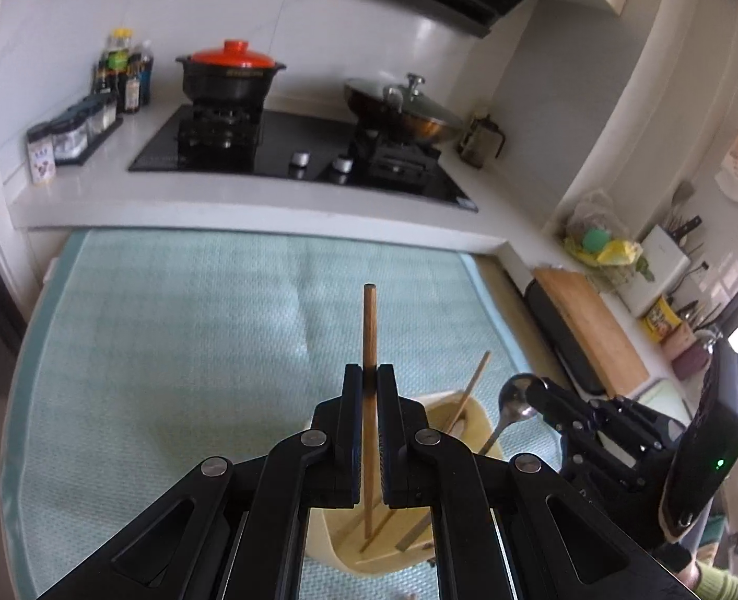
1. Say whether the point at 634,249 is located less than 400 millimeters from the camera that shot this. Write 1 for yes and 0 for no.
0
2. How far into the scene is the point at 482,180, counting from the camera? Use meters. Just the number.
0.927
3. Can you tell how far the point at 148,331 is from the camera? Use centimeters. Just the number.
33.1
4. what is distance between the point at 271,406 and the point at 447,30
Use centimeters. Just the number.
111.8
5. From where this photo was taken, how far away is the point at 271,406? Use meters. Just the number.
0.335
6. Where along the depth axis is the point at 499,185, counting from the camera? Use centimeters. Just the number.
95.8
